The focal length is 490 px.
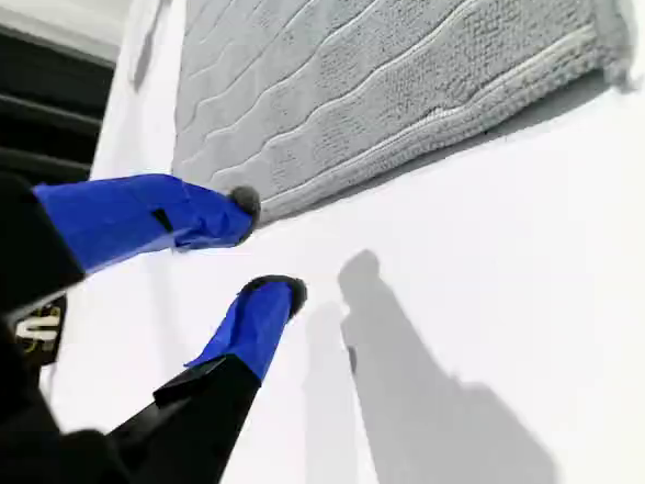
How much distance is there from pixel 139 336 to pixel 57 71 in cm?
120.5

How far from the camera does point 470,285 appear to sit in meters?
0.118

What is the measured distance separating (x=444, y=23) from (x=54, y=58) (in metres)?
1.383

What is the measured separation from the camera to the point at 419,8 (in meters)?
0.140

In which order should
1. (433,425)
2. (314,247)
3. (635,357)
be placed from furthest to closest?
(314,247), (433,425), (635,357)

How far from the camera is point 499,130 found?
11.8cm

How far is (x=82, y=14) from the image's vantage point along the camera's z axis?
3.877 ft

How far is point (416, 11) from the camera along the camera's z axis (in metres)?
0.141

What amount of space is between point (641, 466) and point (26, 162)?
1.586 m

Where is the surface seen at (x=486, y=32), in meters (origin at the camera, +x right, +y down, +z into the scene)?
(0.039, -0.050, 0.118)

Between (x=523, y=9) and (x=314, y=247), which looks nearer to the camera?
(x=523, y=9)

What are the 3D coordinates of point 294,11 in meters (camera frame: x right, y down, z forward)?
(-0.012, -0.096, 0.206)

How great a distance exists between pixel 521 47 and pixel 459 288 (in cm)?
5.6

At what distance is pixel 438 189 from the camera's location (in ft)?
0.427

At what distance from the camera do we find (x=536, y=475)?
0.322ft

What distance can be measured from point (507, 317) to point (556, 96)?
0.161 ft

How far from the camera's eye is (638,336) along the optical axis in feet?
0.286

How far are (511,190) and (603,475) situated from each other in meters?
0.059

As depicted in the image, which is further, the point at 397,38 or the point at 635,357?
the point at 397,38

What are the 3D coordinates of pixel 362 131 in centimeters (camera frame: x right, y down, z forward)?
(1.3, -3.5, 15.7)

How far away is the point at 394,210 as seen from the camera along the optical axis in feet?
0.468

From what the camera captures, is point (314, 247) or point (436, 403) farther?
point (314, 247)

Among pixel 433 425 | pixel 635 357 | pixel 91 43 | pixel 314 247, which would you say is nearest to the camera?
pixel 635 357
